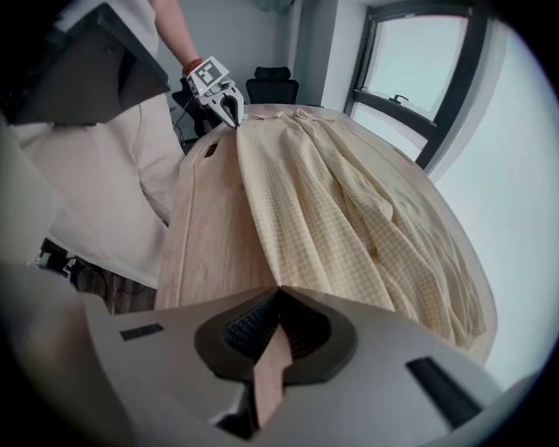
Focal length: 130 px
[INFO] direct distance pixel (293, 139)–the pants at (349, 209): 21.4 cm
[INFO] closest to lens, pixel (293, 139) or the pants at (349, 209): the pants at (349, 209)
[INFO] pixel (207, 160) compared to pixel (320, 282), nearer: pixel (320, 282)
